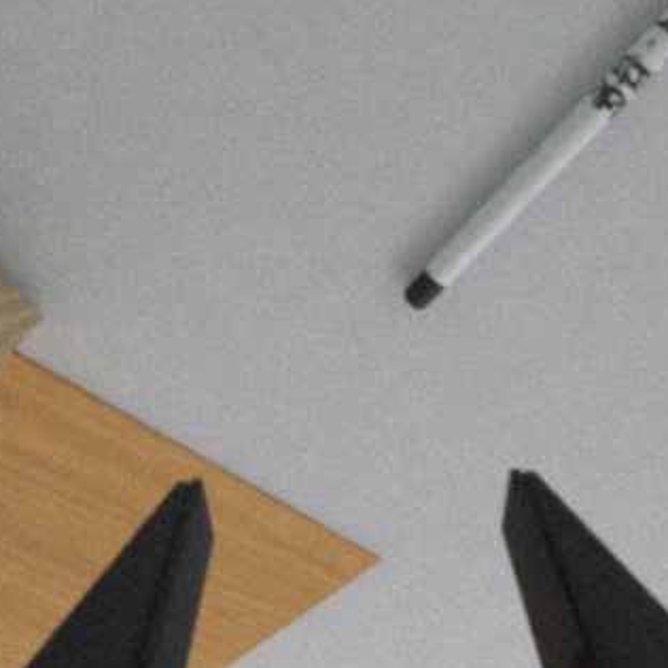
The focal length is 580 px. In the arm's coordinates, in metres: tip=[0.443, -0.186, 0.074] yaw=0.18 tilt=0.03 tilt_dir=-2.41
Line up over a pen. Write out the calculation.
Pen: at (573, 134)
Spot straight below the gripper: (356, 276)
Error right in the image ≈ 0.047 m
Error up in the image ≈ 0.037 m
Image right, in the arm's axes = (cos(yaw), sin(yaw)) = (cos(0.18), sin(0.18)) = (0.984, 0.179)
Image up, in the arm's axes = (-sin(yaw), cos(yaw)) = (-0.179, 0.984)
Move = error right × image right + error up × image up = 0.047 × (0.984, 0.179) + 0.037 × (-0.179, 0.984) = (0.040, 0.045) m
Target = tip + move = (0.443, -0.186) + (0.040, 0.045) = (0.483, -0.141) m
Distance to move = √(0.040² + 0.045²) = 0.060 m
Lined up before moving (within 0.02 m)? 0.060 ≥ 0.02, so no
